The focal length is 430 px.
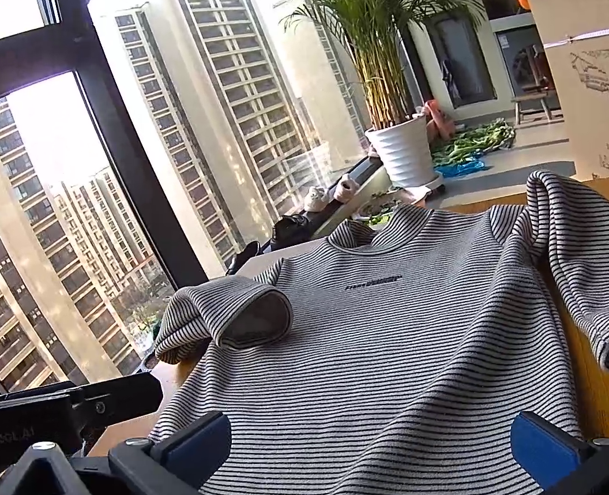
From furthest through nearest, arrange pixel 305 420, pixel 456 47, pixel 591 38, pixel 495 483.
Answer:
pixel 456 47 > pixel 591 38 > pixel 305 420 > pixel 495 483

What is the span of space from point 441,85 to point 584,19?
11.208 feet

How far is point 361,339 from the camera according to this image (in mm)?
326

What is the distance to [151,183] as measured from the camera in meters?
1.190

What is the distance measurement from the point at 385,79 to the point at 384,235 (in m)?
1.859

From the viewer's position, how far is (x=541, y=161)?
7.050 ft

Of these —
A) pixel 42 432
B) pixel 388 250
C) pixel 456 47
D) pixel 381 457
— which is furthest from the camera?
pixel 456 47

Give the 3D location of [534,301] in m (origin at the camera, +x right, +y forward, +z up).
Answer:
(0.154, 0.259, -0.033)

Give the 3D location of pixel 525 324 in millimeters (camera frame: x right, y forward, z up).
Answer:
(141, 247, -47)

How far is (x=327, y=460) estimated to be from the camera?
0.742 ft

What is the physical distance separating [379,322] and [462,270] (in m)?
0.085

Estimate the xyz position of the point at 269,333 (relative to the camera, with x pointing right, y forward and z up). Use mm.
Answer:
(-33, 386, -77)

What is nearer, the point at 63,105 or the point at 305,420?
the point at 305,420

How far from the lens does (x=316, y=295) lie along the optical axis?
0.430 metres

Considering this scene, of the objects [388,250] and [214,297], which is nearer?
[214,297]

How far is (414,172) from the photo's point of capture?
2157mm

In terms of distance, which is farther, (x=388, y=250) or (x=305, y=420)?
(x=388, y=250)

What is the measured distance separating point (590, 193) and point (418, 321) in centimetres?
17.4

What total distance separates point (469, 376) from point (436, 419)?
0.034m

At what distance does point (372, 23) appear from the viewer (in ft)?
6.514

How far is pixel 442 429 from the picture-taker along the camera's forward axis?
0.203 meters

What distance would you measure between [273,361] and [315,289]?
0.109m

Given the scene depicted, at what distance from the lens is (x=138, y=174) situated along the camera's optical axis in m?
1.166
